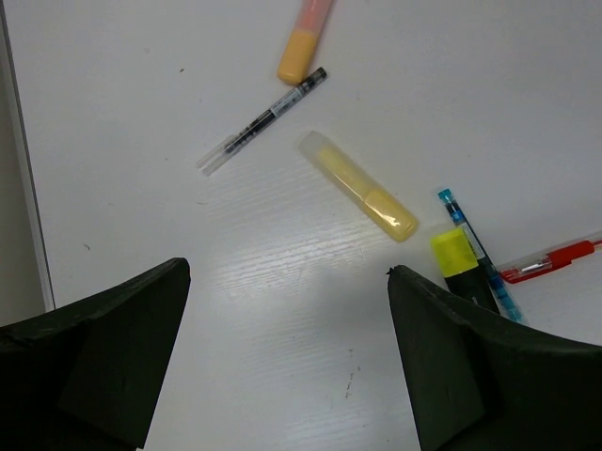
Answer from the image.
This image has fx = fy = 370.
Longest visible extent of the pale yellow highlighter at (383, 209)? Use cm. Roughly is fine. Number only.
12

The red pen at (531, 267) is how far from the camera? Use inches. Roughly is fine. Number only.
11

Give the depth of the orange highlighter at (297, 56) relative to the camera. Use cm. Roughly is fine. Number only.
32

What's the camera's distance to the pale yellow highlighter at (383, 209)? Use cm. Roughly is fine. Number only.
29

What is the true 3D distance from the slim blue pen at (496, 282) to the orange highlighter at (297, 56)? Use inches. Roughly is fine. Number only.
10

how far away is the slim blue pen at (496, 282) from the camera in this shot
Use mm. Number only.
276

